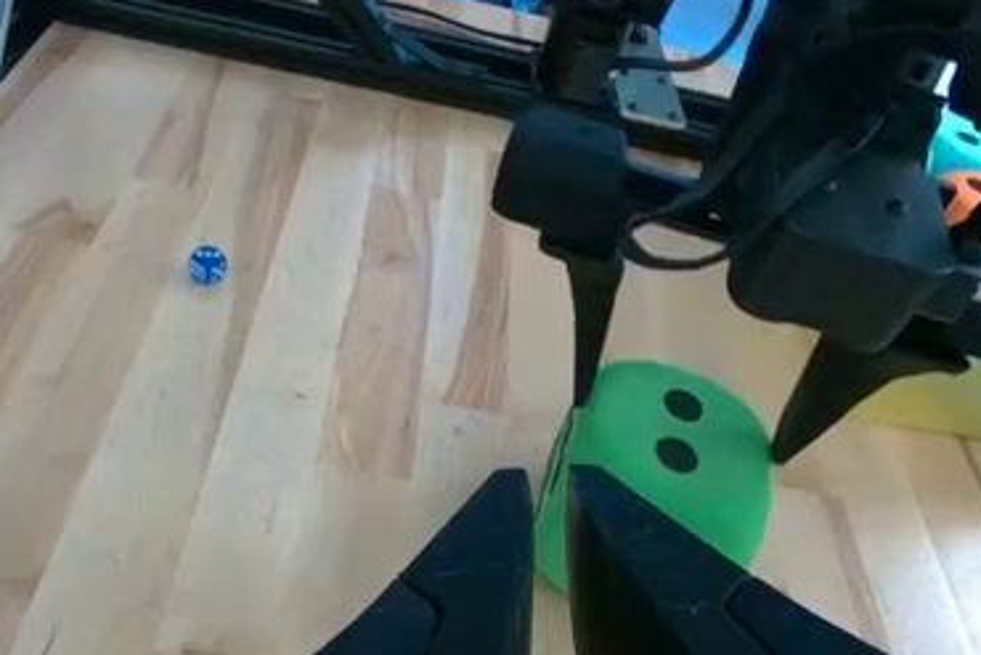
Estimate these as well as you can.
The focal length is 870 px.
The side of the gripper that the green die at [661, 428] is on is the right.
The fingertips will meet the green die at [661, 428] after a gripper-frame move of 0.057 m right, 0.082 m down and 0.206 m forward.
